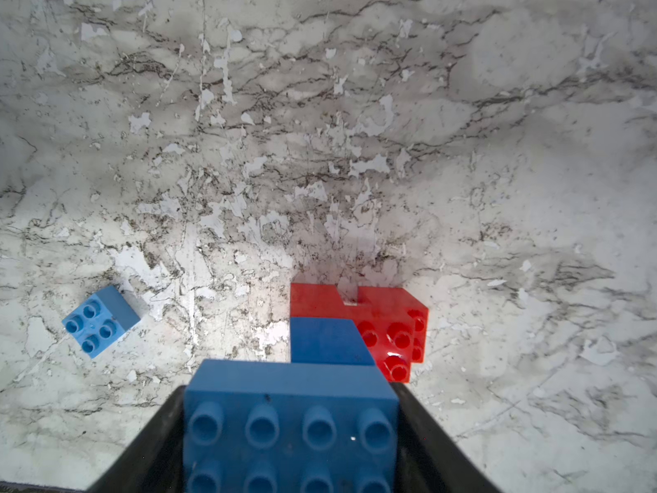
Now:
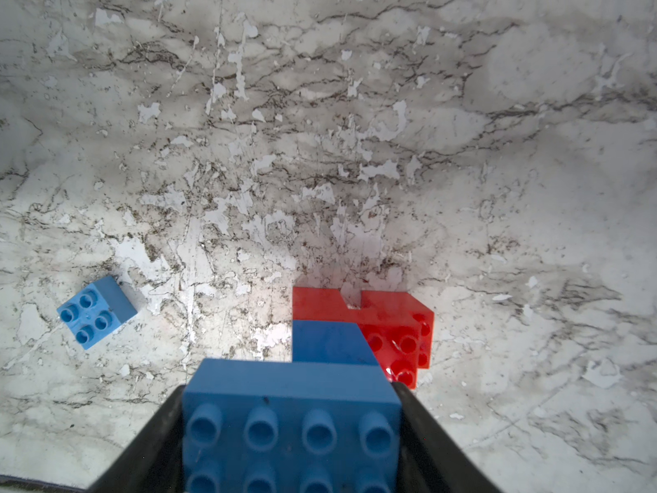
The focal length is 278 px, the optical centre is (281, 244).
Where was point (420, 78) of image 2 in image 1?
[405, 71]
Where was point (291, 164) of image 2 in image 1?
[281, 164]
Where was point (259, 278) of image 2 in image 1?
[257, 279]
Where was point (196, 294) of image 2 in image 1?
[197, 298]
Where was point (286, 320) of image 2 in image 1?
[286, 318]
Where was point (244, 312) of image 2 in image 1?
[245, 312]
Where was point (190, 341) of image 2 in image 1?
[193, 344]
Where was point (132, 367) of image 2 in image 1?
[138, 373]
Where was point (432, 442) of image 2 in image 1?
on the gripper
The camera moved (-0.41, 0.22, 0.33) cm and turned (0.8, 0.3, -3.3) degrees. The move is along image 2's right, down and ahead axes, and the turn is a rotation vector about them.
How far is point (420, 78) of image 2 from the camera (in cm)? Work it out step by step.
Same point in image 1: (405, 71)
Lens distortion: small, but non-square pixels can throw off triangulation
Estimated depth ≈ 17.1 cm
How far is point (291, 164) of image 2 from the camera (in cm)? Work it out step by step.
Same point in image 1: (281, 164)
Lens distortion: small
With the camera's turn undone = (281, 164) rotated by (-0.8, -0.3, 3.3) degrees = (284, 168)
Parallax in x = 284 - 291 = -7 px, too small to triangulate
Estimated depth ≈ 18.0 cm
